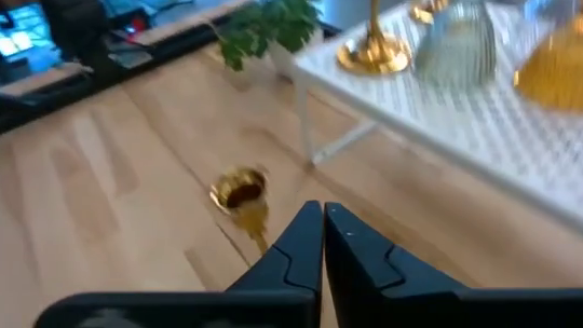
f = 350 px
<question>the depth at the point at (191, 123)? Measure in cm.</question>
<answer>About 52.5 centimeters.</answer>
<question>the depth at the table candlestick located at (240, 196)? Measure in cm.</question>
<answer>About 19.9 centimeters.</answer>
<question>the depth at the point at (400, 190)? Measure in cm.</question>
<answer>About 38.4 centimeters.</answer>
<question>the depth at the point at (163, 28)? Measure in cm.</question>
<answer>About 78.2 centimeters.</answer>
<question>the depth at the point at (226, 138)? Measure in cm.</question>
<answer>About 48.9 centimeters.</answer>
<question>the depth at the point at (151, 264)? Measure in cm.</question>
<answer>About 35.9 centimeters.</answer>
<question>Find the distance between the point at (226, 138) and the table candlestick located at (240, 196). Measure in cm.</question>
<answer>About 30.1 centimeters.</answer>
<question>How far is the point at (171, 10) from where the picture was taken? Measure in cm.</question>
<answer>About 322.9 centimeters.</answer>
